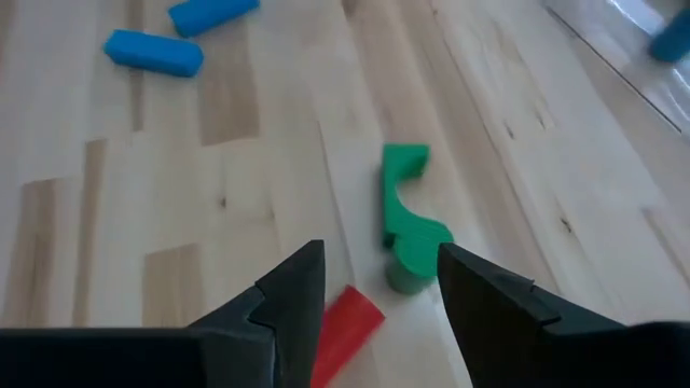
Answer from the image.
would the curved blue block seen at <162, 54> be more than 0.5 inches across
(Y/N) Y
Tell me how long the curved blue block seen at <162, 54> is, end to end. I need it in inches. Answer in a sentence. It measures roughly 3.1 inches.
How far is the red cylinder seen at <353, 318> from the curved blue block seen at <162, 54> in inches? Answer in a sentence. They're about 9.9 inches apart.
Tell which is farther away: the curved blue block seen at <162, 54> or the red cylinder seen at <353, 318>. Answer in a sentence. The curved blue block is more distant.
